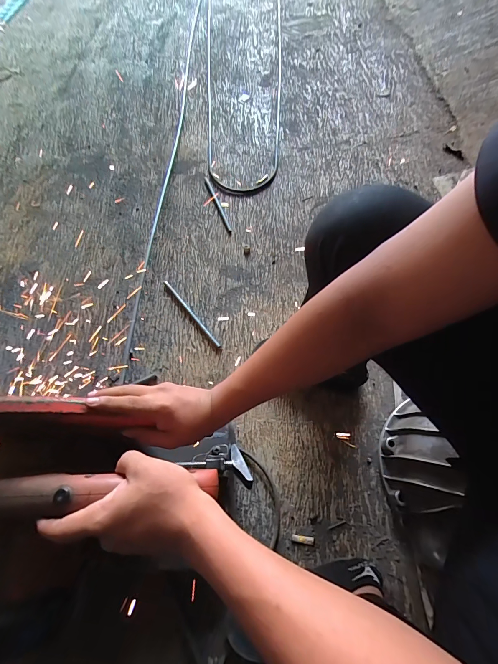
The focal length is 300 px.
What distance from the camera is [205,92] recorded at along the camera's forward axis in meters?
1.241

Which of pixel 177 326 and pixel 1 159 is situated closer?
pixel 177 326

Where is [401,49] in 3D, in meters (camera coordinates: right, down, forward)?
(0.641, -1.185, 1.268)

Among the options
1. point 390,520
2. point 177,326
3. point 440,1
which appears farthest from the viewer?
point 440,1

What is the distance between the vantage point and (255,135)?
109.7 cm

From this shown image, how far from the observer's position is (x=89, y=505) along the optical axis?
0.871 feet

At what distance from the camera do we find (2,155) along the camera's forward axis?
1.118 meters

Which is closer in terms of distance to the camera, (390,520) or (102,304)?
(390,520)

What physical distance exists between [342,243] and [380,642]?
0.286 meters

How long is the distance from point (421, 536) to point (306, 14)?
2224 millimetres

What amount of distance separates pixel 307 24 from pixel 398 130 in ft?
3.123

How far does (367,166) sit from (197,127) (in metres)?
0.643

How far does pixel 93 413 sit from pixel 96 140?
1.201 m

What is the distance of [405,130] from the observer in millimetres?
1063

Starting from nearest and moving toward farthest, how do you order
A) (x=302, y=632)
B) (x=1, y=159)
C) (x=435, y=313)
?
(x=302, y=632), (x=435, y=313), (x=1, y=159)

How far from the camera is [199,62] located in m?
1.359

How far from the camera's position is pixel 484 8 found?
4.050 ft

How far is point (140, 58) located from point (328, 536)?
1950mm

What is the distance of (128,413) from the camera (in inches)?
13.08

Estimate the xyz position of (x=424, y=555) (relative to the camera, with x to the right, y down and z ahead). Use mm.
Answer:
(318, 405, 547)

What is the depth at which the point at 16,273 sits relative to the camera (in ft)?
2.903

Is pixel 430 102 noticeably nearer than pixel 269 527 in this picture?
No

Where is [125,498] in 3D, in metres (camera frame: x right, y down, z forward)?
(-0.106, 0.143, 0.259)
